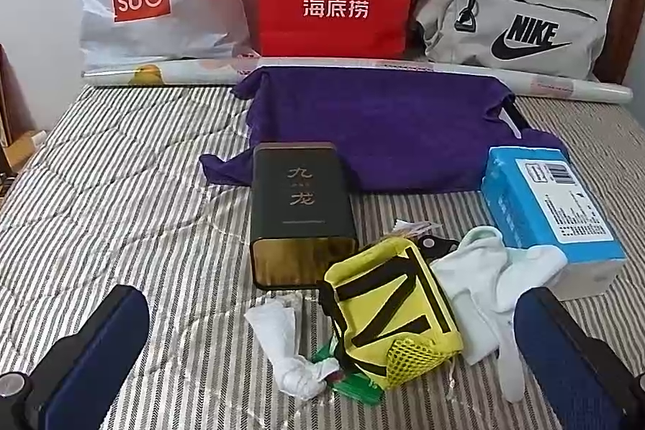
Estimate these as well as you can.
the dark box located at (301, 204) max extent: 5.0 inches
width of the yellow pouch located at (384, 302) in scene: 2.9 inches
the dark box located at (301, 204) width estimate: 3.0 inches
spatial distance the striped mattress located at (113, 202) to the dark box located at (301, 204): 8.4 inches
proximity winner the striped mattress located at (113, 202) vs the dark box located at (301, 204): the dark box
